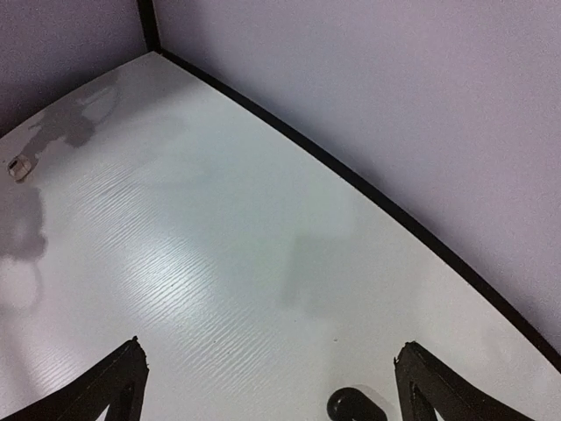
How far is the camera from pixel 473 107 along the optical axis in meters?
0.239

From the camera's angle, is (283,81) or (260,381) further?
(283,81)

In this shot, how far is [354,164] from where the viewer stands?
16.91 inches

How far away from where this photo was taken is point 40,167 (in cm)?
41.2

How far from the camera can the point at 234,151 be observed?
434 millimetres

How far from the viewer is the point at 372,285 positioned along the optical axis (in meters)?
0.323

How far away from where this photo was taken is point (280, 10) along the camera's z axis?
344 mm

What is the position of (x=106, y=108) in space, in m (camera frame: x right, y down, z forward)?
(-0.323, -0.200, 0.500)

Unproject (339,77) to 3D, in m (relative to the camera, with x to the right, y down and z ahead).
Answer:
(0.085, -0.170, 0.351)

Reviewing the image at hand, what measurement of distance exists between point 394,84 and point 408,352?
0.973ft

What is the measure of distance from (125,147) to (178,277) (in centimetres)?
24.8

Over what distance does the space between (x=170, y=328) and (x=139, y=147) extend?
0.287 metres

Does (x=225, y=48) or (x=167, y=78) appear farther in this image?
(x=167, y=78)

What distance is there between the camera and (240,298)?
312 mm

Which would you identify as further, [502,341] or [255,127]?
[255,127]

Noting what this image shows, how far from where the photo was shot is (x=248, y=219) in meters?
0.369

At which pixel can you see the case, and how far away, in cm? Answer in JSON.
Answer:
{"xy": [355, 405], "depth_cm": 23.3}

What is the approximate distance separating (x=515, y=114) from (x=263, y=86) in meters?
0.384
